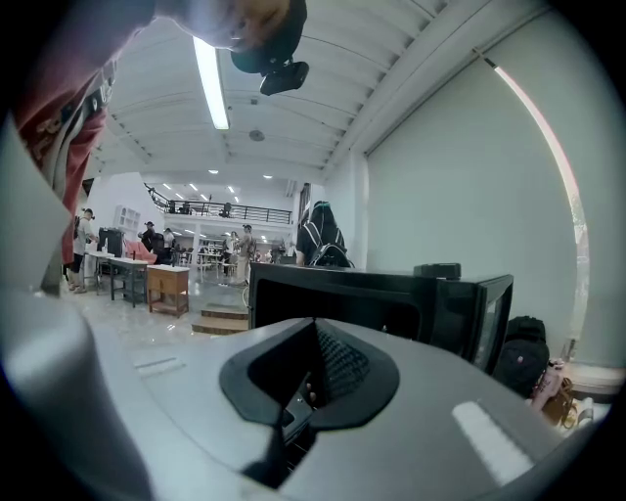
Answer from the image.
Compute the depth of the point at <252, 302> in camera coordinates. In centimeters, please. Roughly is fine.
about 32 centimetres

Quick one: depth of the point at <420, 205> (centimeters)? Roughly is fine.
about 106 centimetres

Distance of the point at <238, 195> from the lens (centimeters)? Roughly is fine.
about 594 centimetres

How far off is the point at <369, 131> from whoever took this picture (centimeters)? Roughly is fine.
about 145 centimetres

